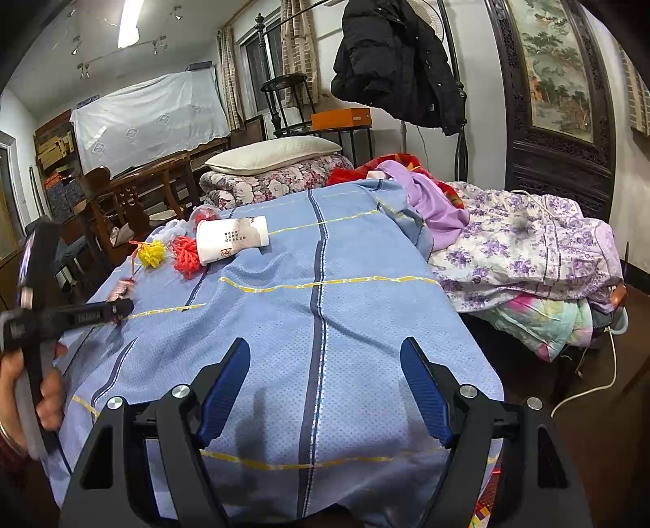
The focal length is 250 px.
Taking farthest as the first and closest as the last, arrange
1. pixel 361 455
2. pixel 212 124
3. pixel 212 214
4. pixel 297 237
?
pixel 212 124 → pixel 212 214 → pixel 297 237 → pixel 361 455

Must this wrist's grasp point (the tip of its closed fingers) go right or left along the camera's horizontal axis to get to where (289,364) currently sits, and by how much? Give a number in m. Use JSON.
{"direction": "left", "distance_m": 0.025}

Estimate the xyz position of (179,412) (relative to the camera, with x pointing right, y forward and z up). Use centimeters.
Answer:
(-4.6, 6.1, -4.3)

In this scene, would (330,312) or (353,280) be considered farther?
(353,280)

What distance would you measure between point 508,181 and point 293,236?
3.693 feet

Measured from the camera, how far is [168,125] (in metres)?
2.169

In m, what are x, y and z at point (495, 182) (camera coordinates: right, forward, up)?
(0.965, 1.113, 0.539)

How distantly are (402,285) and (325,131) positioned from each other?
1.546m

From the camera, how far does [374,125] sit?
147.1 cm

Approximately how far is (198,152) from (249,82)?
1.068 metres

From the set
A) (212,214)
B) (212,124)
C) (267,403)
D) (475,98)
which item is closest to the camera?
(267,403)

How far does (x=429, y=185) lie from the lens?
25.57 inches

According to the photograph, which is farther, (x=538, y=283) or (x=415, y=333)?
(x=538, y=283)

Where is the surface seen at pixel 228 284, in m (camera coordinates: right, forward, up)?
(-0.087, 0.210, -0.007)

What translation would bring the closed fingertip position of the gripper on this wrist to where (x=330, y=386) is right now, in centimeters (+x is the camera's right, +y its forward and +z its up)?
(0.1, 0.5, -2.7)

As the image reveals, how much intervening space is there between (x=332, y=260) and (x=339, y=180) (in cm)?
99.9

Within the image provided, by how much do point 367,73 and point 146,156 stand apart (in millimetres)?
2807

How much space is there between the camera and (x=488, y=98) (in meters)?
0.879

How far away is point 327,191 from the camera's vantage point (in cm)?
48.8

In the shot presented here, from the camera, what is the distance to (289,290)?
0.697 ft

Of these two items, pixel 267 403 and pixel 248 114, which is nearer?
pixel 267 403

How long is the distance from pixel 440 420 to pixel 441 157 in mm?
1512

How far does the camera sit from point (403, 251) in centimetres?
24.2

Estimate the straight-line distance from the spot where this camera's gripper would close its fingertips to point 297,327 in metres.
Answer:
0.051

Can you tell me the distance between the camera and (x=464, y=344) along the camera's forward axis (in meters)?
0.141

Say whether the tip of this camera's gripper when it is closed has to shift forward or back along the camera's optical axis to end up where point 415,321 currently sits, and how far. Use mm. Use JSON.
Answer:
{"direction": "forward", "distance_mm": 35}

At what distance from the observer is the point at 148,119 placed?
6.413ft
